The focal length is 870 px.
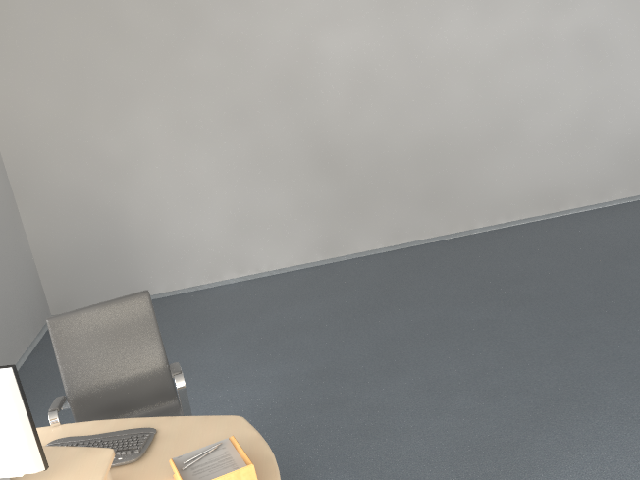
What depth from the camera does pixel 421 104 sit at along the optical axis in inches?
271

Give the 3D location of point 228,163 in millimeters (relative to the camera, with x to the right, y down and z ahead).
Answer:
(-740, -617, 6981)

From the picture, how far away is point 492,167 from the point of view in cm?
705

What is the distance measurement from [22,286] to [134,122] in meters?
1.58

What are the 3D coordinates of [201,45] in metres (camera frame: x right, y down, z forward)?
(-0.92, -1.51, 6.71)

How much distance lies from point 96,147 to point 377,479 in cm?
398

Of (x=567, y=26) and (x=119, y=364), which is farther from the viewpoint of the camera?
(x=567, y=26)

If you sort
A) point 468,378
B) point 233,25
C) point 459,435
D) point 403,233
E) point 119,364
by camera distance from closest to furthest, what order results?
point 119,364 → point 459,435 → point 468,378 → point 233,25 → point 403,233

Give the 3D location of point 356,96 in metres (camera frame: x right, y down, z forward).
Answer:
(0.29, -1.13, 6.86)

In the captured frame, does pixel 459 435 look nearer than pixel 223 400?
Yes

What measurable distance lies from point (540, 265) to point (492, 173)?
44.4 inches

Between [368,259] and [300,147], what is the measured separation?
3.48ft

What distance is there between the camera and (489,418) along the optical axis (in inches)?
173

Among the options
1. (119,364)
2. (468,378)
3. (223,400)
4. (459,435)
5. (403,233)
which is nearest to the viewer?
(119,364)

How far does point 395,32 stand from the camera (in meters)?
6.72

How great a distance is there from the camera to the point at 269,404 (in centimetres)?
500

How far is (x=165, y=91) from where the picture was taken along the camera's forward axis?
22.3 ft

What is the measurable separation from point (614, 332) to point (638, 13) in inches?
115

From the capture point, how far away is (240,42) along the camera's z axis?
6.71m

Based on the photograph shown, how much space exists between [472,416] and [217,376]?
179 centimetres

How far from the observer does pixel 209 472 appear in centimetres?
284

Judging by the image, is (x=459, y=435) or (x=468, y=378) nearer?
(x=459, y=435)

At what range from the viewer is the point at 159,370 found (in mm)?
4000
